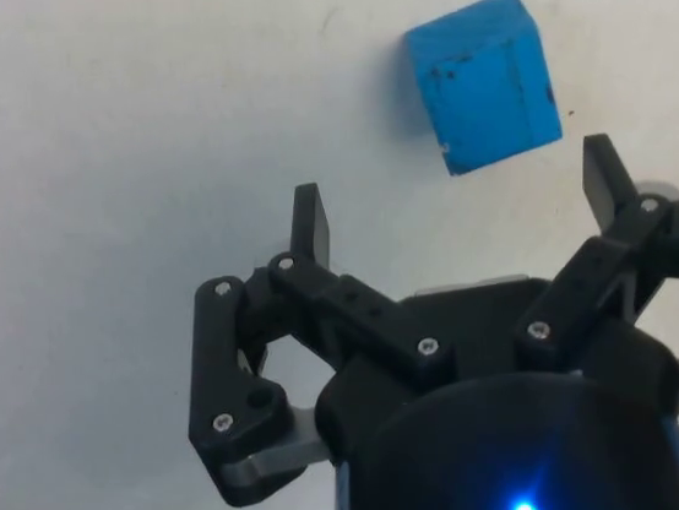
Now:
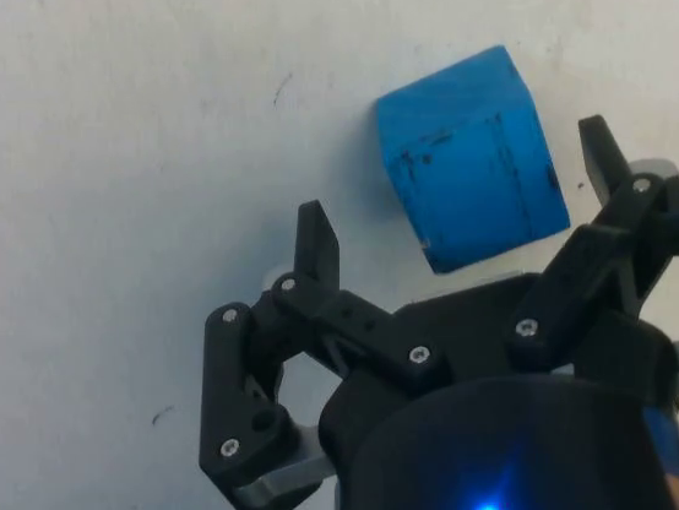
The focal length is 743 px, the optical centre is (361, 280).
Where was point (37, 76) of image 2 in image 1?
[127, 1]
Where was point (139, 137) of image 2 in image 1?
[207, 58]
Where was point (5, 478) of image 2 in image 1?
[66, 363]
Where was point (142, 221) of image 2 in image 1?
[204, 132]
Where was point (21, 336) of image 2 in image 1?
[92, 232]
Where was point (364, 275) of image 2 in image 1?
[387, 187]
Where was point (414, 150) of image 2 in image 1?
[442, 67]
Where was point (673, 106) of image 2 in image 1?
[649, 46]
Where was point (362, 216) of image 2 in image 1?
[388, 134]
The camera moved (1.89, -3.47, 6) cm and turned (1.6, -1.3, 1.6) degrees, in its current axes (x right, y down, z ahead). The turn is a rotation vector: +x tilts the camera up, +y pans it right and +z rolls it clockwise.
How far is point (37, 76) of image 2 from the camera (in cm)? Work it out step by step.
In image 1: (127, 1)
Lens distortion: small
Corrected for the turn = (127, 1) rotated by (-1.6, 1.3, -1.6) degrees = (140, 33)
Parallax in x = 140 - 37 = 103 px
Pixels from centre = 140 - 361 = -221 px
Depth = (focal length × move right - pixels from centre × move ahead) / parallax = (743 × 1.89 - (-221) × 6) / 103 = (1404.27 - (-1326)) / 103 = 2730.27 / 103 = 26.5 cm
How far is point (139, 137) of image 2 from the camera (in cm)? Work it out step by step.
In image 1: (207, 58)
Lens distortion: small
Corrected for the turn = (207, 58) rotated by (-1.6, 1.3, -1.6) degrees = (220, 85)
Parallax in x = 220 - 139 = 81 px
Pixels from centre = 220 - 361 = -141 px
Depth = (focal length × move right - pixels from centre × move ahead) / parallax = (743 × 1.89 - (-141) × 6) / 81 = (1404.27 - (-846)) / 81 = 2250.27 / 81 = 27.8 cm
